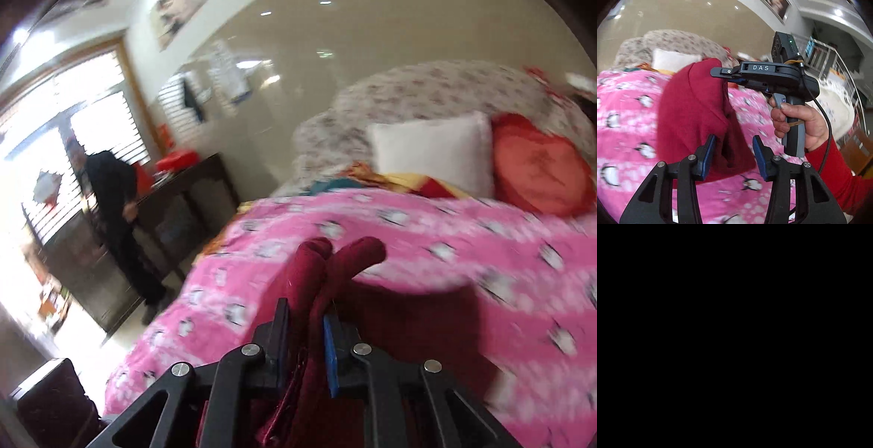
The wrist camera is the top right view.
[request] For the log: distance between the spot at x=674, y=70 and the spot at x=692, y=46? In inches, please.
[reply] 12.7 inches.
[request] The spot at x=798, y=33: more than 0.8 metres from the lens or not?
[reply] Yes.
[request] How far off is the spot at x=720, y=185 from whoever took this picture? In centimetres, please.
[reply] 18.2 centimetres.
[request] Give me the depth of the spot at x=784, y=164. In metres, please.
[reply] 0.063 metres.
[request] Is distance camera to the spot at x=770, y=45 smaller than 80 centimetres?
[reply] No.
